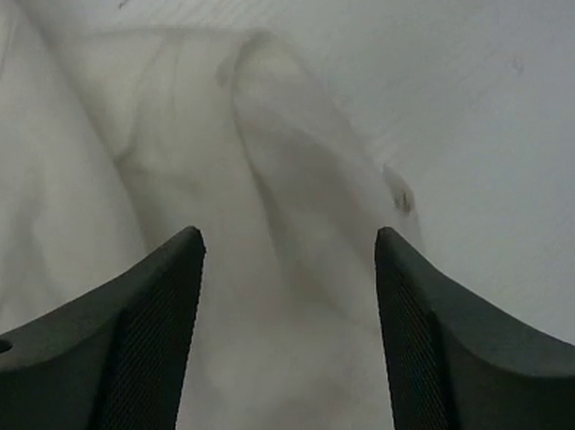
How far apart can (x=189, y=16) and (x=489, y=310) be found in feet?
0.501

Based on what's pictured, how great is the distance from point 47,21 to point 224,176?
0.082 metres

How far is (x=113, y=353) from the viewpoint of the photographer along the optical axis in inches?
3.20

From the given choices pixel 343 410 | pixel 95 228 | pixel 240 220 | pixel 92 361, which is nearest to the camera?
pixel 92 361

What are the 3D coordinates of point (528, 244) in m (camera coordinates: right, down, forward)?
(0.098, 0.012, 0.229)

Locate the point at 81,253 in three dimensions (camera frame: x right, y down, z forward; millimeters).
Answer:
(-68, 13, 194)

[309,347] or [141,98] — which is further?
[309,347]

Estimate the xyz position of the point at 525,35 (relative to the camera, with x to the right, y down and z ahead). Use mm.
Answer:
(91, -68, 209)

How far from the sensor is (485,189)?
22.2 cm

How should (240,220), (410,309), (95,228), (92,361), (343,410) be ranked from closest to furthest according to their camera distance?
(92,361) < (410,309) < (95,228) < (240,220) < (343,410)

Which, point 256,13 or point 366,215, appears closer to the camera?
point 256,13

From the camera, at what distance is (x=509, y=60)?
0.211 metres

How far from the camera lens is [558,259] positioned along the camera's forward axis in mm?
231

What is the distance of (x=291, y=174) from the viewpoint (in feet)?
0.706

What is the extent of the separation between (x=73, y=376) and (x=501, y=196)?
7.54 inches

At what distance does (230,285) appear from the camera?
0.734 feet

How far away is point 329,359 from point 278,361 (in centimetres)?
2.1

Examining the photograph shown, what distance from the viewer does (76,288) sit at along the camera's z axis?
7.63 inches

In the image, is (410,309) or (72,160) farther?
(72,160)

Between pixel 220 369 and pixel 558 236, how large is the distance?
0.480 feet

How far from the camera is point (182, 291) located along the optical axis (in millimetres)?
123

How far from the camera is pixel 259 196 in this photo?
21.6 cm

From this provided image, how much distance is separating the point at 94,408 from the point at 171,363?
41mm
